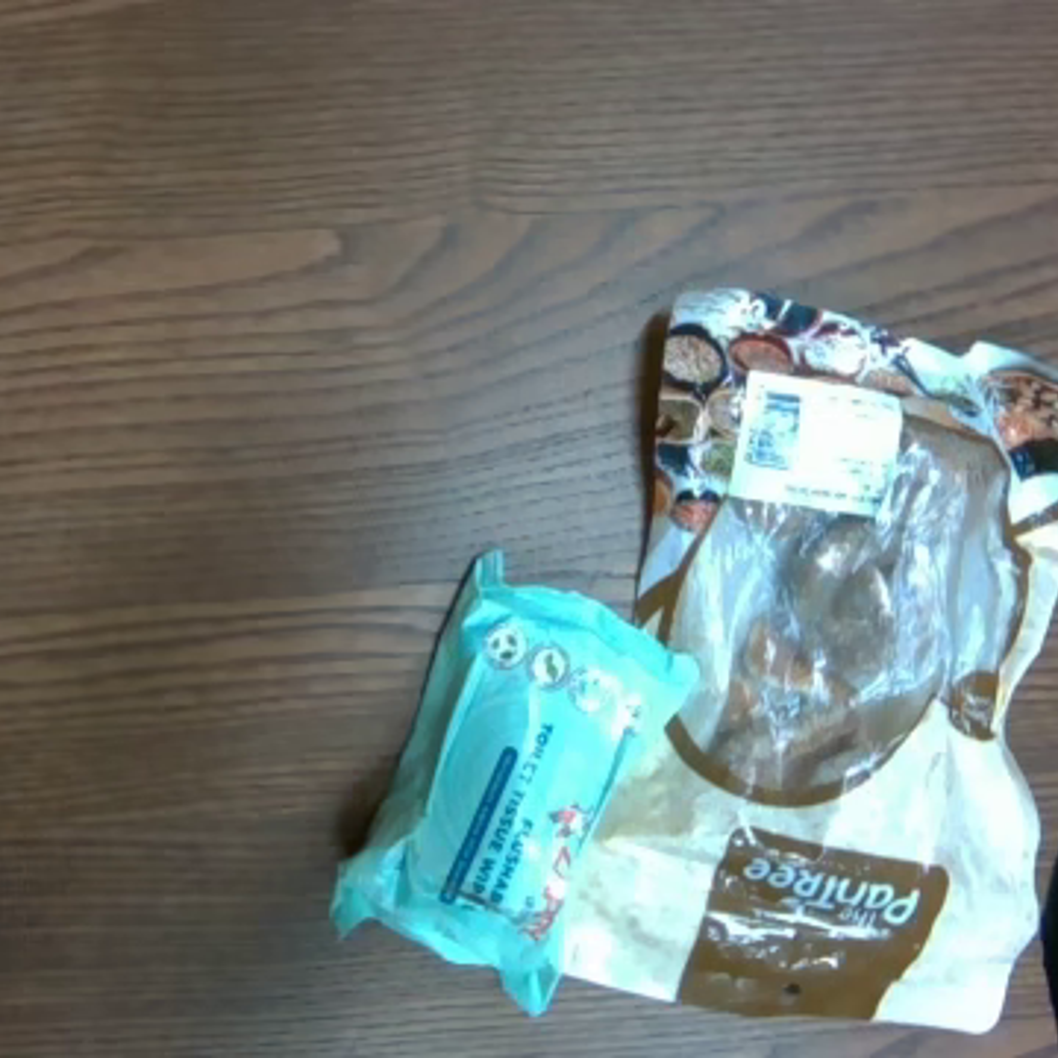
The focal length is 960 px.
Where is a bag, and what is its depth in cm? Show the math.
Pixel: (553, 692)
Edges: (435, 949), (592, 604)
Apparent size = √((592 - 435)² + (949 - 604)²) = 379 px
True size ≈ 11.6 cm
Distance = focal length × true size / apparent size = 960 × 11.6 / 379 = 29.4 cm
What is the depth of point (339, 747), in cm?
31.5
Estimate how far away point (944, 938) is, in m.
0.296
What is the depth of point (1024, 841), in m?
0.306
